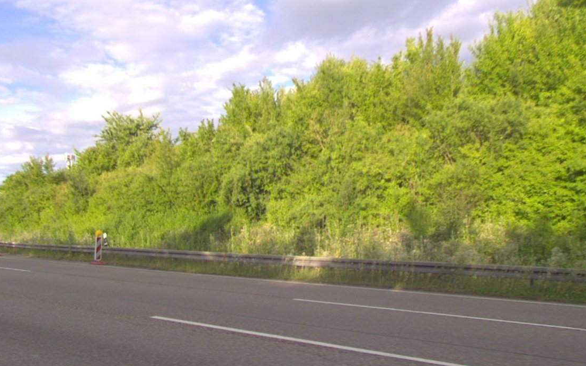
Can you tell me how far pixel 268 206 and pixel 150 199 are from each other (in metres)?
9.59

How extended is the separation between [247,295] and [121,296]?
2.78 m

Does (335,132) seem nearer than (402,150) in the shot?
No

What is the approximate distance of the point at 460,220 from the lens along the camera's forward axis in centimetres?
1934

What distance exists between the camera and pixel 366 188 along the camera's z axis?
23.8m

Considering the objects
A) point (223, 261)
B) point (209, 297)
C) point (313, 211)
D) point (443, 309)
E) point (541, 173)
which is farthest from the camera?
point (313, 211)

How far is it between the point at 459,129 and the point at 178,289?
15.1 m

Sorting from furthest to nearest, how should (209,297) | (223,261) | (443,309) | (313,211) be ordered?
(313,211)
(223,261)
(209,297)
(443,309)

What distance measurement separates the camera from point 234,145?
1209 inches

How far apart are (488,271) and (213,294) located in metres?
6.97

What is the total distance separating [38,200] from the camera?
151ft

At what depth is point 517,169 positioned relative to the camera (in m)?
20.5

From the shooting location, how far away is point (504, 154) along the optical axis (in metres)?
21.4

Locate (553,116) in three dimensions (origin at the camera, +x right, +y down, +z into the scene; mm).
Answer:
(10526, -2596, 22134)

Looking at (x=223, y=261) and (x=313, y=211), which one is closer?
(x=223, y=261)

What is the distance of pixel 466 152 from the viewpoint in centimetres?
2197

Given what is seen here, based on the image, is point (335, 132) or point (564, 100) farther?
point (335, 132)

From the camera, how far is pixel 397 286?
47.3 feet

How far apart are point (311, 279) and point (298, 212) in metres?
7.41

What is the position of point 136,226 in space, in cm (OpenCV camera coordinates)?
(-914, 248, 3043)

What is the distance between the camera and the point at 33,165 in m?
52.9

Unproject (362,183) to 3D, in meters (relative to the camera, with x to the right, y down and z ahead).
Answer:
(2.99, 0.05, 23.36)

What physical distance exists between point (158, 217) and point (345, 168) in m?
11.9
